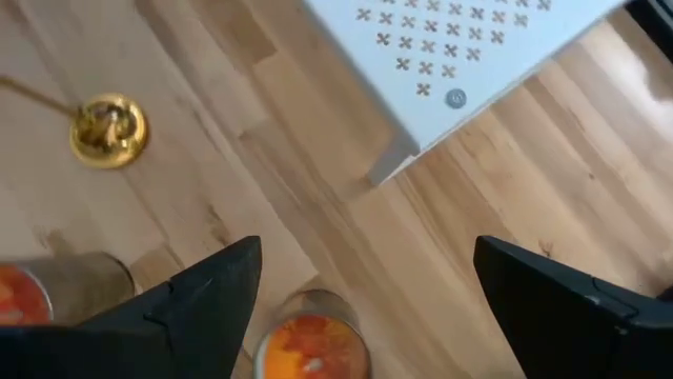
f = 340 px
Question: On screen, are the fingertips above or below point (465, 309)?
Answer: The fingertips appear above point (465, 309) in the image.

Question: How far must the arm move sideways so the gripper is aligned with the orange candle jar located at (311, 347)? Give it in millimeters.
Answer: Roughly 32 millimeters left for the orange candle jar located at (311, 347).

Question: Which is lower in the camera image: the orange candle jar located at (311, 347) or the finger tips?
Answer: The orange candle jar located at (311, 347) is lower in the camera image.

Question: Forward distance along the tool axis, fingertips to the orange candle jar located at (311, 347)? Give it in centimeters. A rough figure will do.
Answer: 8 centimeters.

